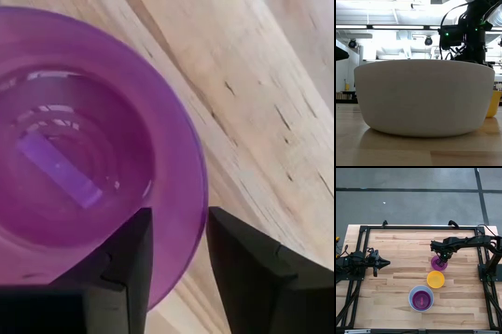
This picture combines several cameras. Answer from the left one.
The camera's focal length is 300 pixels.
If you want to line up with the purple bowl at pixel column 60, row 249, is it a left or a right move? left
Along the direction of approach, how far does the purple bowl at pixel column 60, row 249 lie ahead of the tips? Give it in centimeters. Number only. 3.7
